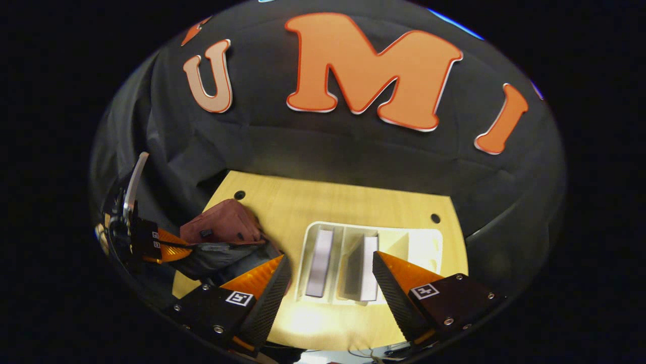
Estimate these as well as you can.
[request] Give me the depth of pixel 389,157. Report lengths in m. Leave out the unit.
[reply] 0.45
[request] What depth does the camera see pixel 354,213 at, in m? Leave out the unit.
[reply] 0.60
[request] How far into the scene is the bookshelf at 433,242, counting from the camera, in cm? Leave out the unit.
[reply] 32
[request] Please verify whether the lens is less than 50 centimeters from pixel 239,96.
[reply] Yes
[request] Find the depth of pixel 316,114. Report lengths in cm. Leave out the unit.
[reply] 36
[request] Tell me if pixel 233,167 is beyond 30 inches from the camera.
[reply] No
